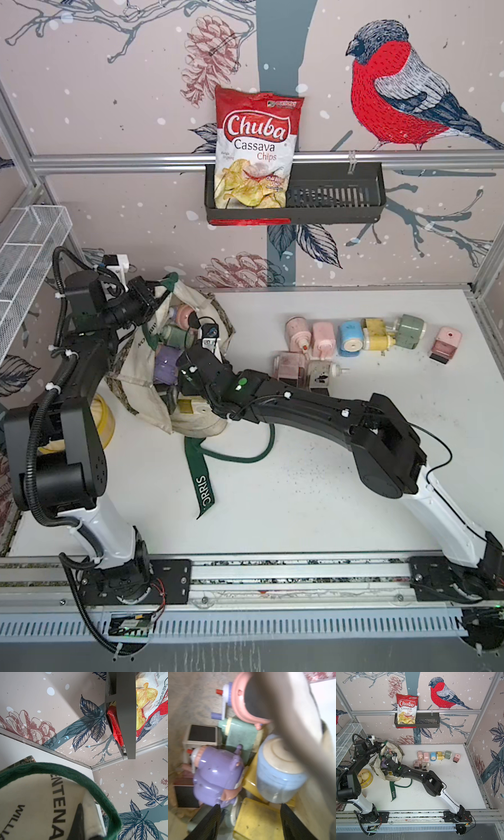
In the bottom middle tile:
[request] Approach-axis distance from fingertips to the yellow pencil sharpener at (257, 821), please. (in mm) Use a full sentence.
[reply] The fingertips would come level with the yellow pencil sharpener at (257, 821) after a forward move of 28 millimetres.
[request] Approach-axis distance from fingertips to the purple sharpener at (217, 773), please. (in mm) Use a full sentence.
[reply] The fingertips would come level with the purple sharpener at (217, 773) after a forward move of 42 millimetres.
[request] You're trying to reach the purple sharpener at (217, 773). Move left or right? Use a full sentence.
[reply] From the hand's current position, the purple sharpener at (217, 773) is to the left.
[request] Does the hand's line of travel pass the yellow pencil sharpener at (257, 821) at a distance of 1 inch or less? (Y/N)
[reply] N
